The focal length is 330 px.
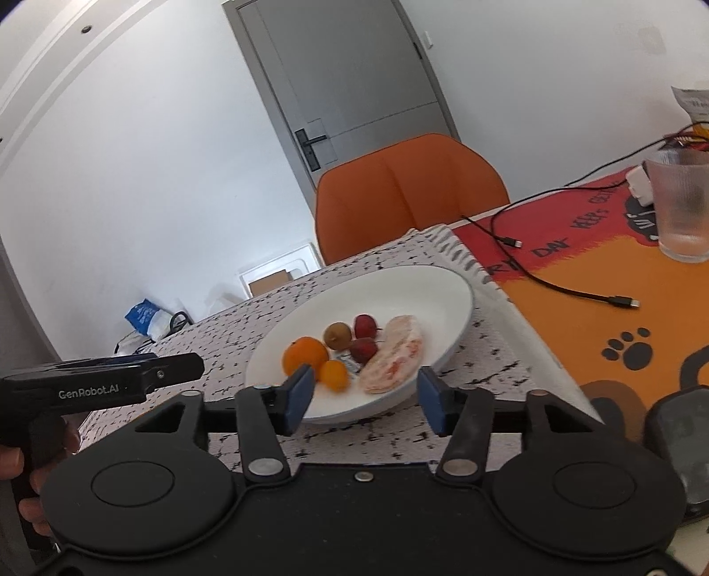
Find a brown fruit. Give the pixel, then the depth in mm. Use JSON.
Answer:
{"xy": [337, 335], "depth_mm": 299}

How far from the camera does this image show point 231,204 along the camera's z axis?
167.1cm

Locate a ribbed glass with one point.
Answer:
(683, 204)

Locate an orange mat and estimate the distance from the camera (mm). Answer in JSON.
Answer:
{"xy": [569, 325], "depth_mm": 226}

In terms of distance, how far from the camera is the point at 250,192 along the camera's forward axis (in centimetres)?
165.2

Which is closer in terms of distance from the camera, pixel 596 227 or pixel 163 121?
pixel 596 227

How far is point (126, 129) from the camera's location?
141.9cm

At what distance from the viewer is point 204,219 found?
1690mm

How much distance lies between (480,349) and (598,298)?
4.61 inches

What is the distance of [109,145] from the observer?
4.720ft

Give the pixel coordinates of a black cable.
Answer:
(554, 284)

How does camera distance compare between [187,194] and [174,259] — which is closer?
[187,194]

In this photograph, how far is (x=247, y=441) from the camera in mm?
65

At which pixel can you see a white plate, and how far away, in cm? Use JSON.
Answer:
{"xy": [443, 293], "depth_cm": 28.5}

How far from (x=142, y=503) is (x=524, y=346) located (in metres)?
0.233

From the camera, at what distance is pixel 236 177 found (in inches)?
63.62

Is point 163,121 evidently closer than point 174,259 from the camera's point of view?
Yes

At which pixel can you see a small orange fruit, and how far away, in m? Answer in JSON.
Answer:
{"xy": [333, 375], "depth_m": 0.251}

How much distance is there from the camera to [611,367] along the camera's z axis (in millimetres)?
172

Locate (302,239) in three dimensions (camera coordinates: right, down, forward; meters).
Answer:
(-0.333, -0.295, 1.769)

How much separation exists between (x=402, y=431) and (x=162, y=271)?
6.716ft

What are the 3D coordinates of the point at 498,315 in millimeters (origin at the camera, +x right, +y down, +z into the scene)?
(111, 18, 257)

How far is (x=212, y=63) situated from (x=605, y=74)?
1.790 m
